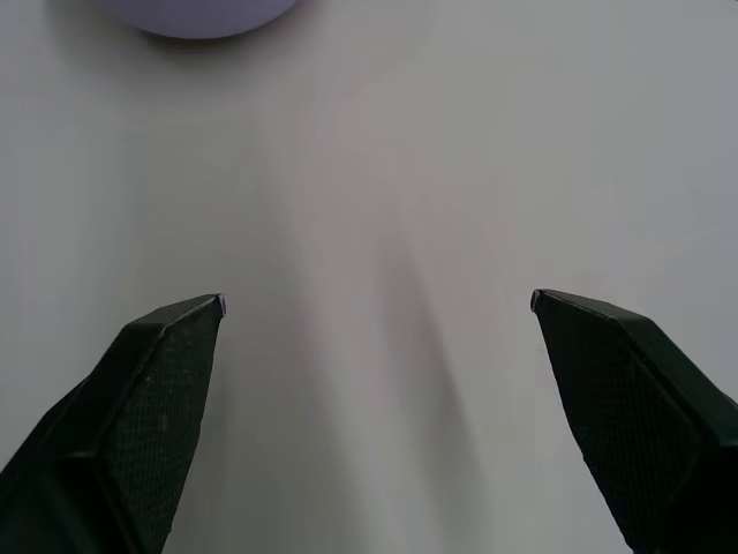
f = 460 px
### I'm trying to figure out if the spot at (608, 449) or the spot at (451, 436) is closer to the camera. Which?
The spot at (608, 449).

### Tell me the distance between the camera and the spot at (390, 464).
About 139 mm.

### What distance separates the spot at (443, 396) from the camera?
About 147 mm.

### How far does the spot at (155, 432) lie from the point of view of this shot?
About 67 mm.

### Please estimate how far the spot at (608, 449) lies from the spot at (390, 464).
About 80 mm.

### Is the camera more than 100 mm away from the spot at (293, 380)? Answer yes or no.
Yes.

### Could you tell me how far apart the spot at (300, 381) and the spot at (293, 380) really are?
About 2 mm.

